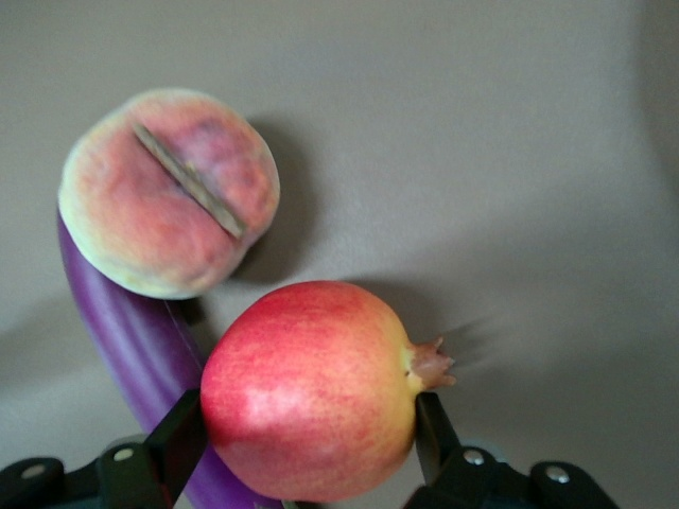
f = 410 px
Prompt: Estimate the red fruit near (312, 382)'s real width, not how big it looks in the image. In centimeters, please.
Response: Roughly 7.4 cm

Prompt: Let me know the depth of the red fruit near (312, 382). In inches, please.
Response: Roughly 4.9 in

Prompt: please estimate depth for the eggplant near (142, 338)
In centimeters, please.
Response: Roughly 18.0 cm

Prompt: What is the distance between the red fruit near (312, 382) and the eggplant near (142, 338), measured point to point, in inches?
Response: Roughly 3.8 in

